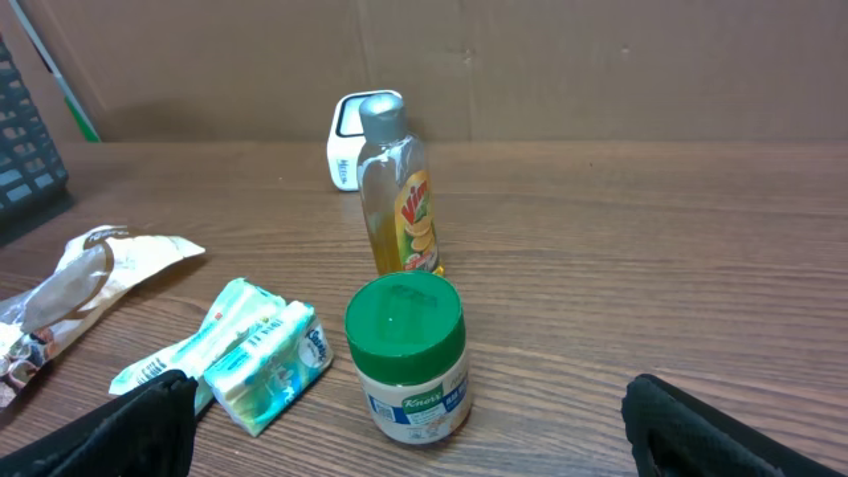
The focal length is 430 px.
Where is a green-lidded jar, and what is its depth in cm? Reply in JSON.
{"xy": [408, 357], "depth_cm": 20.9}
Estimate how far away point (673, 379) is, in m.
0.27
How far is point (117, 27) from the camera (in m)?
0.75
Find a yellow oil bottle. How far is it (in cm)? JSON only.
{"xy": [399, 187], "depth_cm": 30.1}
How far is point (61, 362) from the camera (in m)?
0.35
